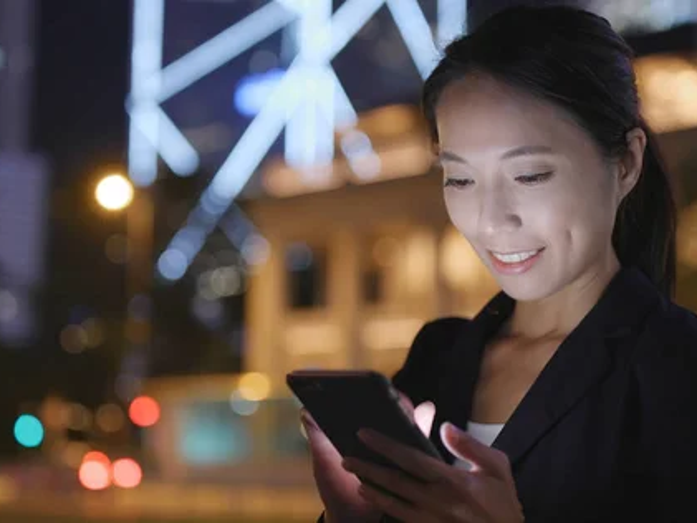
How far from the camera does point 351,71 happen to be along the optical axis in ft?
187

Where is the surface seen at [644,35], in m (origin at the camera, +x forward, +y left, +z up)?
(38.78, -8.78, 6.69)

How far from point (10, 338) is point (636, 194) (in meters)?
59.8

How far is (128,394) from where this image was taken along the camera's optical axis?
42.3 m

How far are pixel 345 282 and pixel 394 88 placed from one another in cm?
1899

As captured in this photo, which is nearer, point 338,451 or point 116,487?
point 338,451

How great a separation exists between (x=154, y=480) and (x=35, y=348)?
28.1 meters

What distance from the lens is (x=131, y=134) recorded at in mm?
59526

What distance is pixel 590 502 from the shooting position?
7.14 ft

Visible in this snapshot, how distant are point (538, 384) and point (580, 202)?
34 centimetres

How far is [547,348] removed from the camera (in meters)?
2.50

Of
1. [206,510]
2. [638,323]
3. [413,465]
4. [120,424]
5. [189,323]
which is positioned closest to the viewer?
[413,465]

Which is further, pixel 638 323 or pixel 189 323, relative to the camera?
pixel 189 323

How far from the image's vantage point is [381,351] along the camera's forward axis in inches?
1574

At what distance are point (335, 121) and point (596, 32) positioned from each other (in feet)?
150

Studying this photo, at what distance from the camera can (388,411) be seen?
6.34ft

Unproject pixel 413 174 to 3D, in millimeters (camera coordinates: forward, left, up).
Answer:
(38382, -1898, 2556)

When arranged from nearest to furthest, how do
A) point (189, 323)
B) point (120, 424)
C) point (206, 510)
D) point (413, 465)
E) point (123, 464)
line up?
point (413, 465) → point (206, 510) → point (123, 464) → point (120, 424) → point (189, 323)

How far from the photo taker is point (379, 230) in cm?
4034

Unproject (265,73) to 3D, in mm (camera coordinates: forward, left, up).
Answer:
(65064, 4134, 9384)

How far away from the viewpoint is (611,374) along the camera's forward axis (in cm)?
223

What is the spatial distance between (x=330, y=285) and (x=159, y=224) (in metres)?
16.4

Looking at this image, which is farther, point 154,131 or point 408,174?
point 154,131
